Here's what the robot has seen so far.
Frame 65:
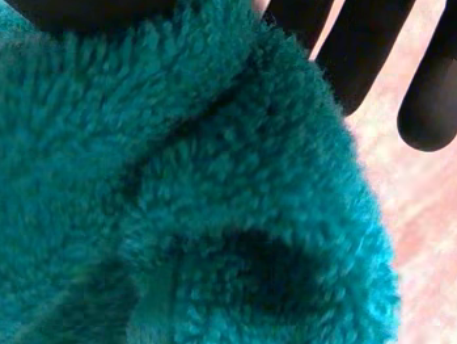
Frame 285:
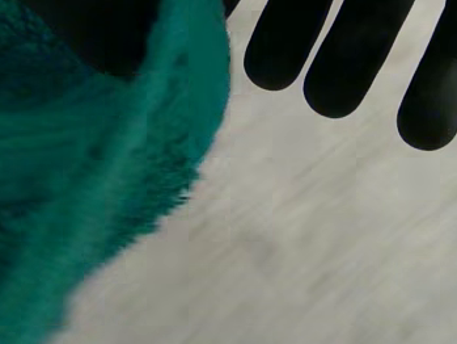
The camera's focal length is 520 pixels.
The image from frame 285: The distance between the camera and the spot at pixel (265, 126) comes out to 64.7 cm.
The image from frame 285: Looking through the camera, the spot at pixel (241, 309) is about 58.9 cm away.
